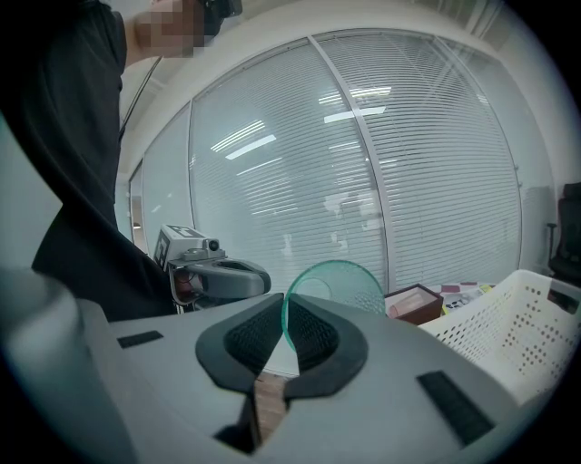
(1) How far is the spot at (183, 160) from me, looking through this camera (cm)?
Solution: about 88.7 cm
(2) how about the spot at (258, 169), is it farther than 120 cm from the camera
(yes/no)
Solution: no
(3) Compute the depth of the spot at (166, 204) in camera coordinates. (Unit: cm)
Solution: about 103.1 cm
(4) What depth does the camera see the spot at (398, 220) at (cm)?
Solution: about 48.8 cm
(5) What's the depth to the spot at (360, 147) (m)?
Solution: about 0.508 m
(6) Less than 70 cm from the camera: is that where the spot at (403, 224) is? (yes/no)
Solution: yes
